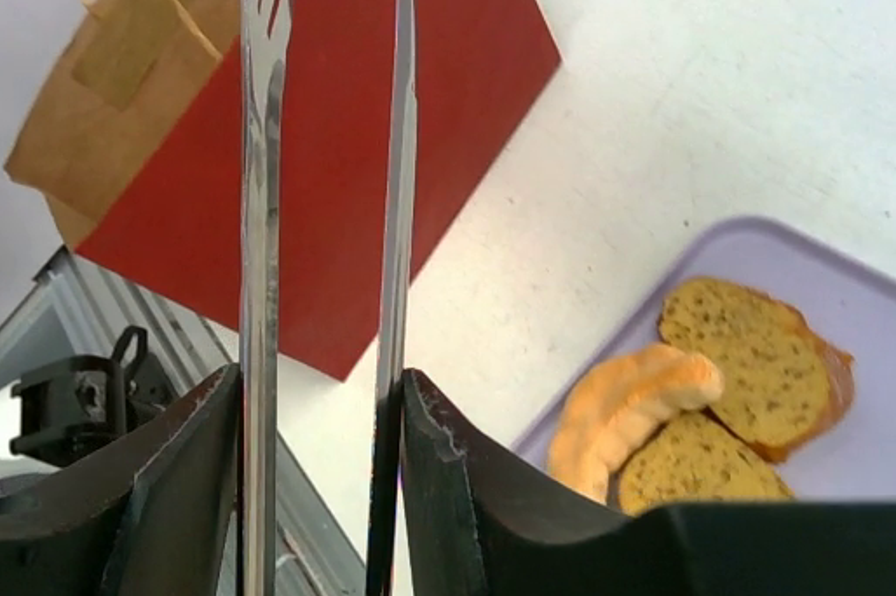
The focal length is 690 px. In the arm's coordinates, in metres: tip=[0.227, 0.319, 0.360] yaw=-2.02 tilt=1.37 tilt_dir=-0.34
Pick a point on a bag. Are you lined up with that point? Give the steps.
Bag: at (129, 143)
Spot straight below the gripper: (320, 385)
Gap right in the picture ≈ -0.234 m
Gap up in the picture ≈ 0.255 m
Picture right, in the arm's axes = (cos(yaw), sin(yaw)) = (cos(-2.02), sin(-2.02)) = (-0.434, -0.901)
Picture up, in the arm's axes = (-sin(yaw), cos(yaw)) = (0.901, -0.434)
Move = gap right * picture right + gap up * picture up = -0.234 * (-0.434, -0.901) + 0.255 * (0.901, -0.434) = (0.331, 0.100) m
Target = tip + move = (0.227, 0.319) + (0.331, 0.100) = (0.558, 0.419) m
Length of the move = sqrt(0.331^2 + 0.100^2) = 0.346 m
Lined up (within 0.02 m)? 0.346 >= 0.02, so no
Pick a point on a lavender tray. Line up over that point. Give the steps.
Lavender tray: at (855, 307)
Spot straight below the gripper: (320, 385)
Gap right in the picture ≈ 0.161 m
Gap up in the picture ≈ 0.125 m
Picture right, in the arm's axes = (cos(yaw), sin(yaw)) = (cos(-2.02), sin(-2.02)) = (-0.434, -0.901)
Picture up, in the arm's axes = (-sin(yaw), cos(yaw)) = (0.901, -0.434)
Move = gap right * picture right + gap up * picture up = 0.161 * (-0.434, -0.901) + 0.125 * (0.901, -0.434) = (0.043, -0.199) m
Target = tip + move = (0.227, 0.319) + (0.043, -0.199) = (0.270, 0.120) m
Length of the move = sqrt(0.043^2 + (-0.199)^2) = 0.204 m
Lined up before the move (within 0.02 m)? 0.204 >= 0.02, so no
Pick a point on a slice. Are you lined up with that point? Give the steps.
Slice: at (788, 382)
Spot straight below the gripper: (320, 385)
Gap right in the picture ≈ 0.116 m
Gap up in the picture ≈ 0.080 m
Picture right, in the arm's axes = (cos(yaw), sin(yaw)) = (cos(-2.02), sin(-2.02)) = (-0.434, -0.901)
Picture up, in the arm's axes = (-sin(yaw), cos(yaw)) = (0.901, -0.434)
Move = gap right * picture right + gap up * picture up = 0.116 * (-0.434, -0.901) + 0.080 * (0.901, -0.434) = (0.022, -0.139) m
Target = tip + move = (0.227, 0.319) + (0.022, -0.139) = (0.249, 0.180) m
Length of the move = sqrt(0.022^2 + (-0.139)^2) = 0.141 m
Lined up (within 0.02 m)? 0.141 >= 0.02, so no
